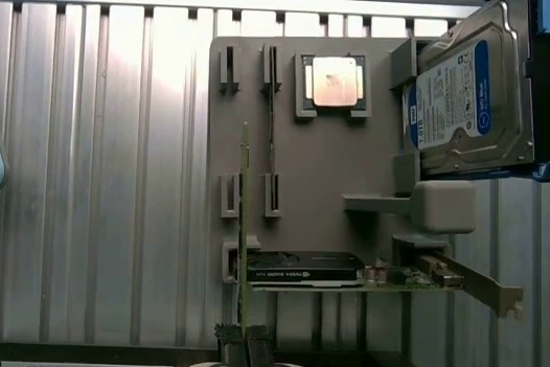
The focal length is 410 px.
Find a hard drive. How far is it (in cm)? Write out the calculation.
Pixel: (473, 122)
Endpoints: (473, 13), (482, 172)
Apparent size = sqrt((482 - 473)^2 + (172 - 13)^2) = 159 px
True size: about 10.2 cm
Depth = focal length * true size / apparent size = 410 * 10.2 / 159 = 26.3 cm
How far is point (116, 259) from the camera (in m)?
0.357
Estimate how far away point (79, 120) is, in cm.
36.5
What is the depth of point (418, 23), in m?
0.376
